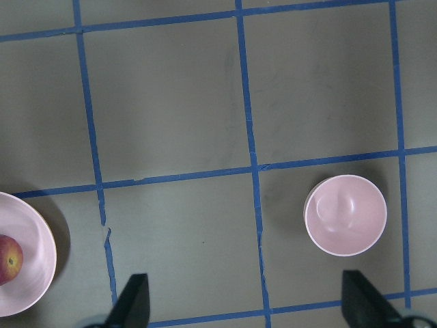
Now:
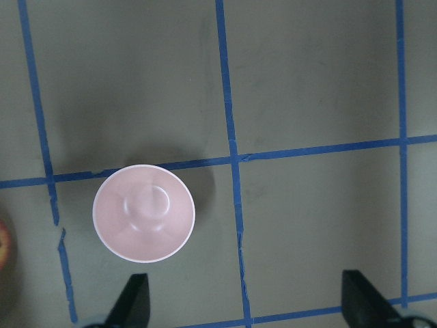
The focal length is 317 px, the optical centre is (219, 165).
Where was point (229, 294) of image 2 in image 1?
[250, 287]
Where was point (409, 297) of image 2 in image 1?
[411, 292]
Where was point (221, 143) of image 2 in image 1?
[243, 155]
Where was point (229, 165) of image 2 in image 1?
[250, 173]
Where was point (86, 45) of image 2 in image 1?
[131, 74]
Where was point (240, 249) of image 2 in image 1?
[260, 247]
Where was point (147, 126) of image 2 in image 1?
[181, 141]
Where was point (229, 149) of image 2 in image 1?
[250, 160]
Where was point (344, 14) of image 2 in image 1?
[347, 46]
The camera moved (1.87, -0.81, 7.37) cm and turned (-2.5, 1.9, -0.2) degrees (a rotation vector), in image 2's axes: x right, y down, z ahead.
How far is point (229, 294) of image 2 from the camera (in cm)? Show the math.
Match in image 1: (250, 287)
Lens distortion: small
With the camera's turn undone = (250, 287) rotated by (2.5, -1.9, 0.2) degrees = (239, 271)
Shift in y = 271 - 294 = -23 px
Pixels from centre = 271 - 165 = 106 px
Depth = (focal length * move down - pixels from centre * move ahead) / shift = (317 * (-0.81) - 106 * 7.37) / (-23) = (-256.77 - 781.22) / (-23) = -1037.99 / (-23) = 45.1 cm
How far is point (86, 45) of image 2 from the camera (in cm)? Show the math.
Match in image 1: (131, 74)
Lens distortion: small
With the camera's turn undone = (131, 74) rotated by (2.5, -1.9, 0.2) degrees = (119, 58)
Shift in x = 119 - 86 = 33 px
Pixels from centre = 119 - 219 = -100 px
Depth = (focal length * move right - pixels from centre * move ahead) / shift = (317 * 1.87 - (-100) * 7.37) / 33 = (592.79 - (-737)) / 33 = 1329.79 / 33 = 40.3 cm
